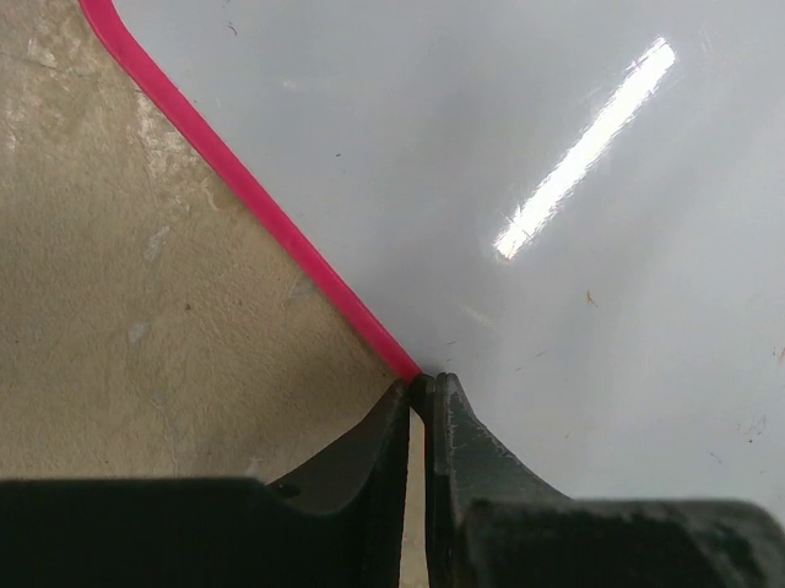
Q1. Distance the end effector must still advance to come level with the whiteboard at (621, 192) in mm? No need to be exact. Reply in plain English.
A1. 41 mm more.

Q2. How far sideways must you move the gripper to be aligned with the whiteboard in mm? No need to be exact. Reply in plain English.
A2. It comes to 55 mm to the right.

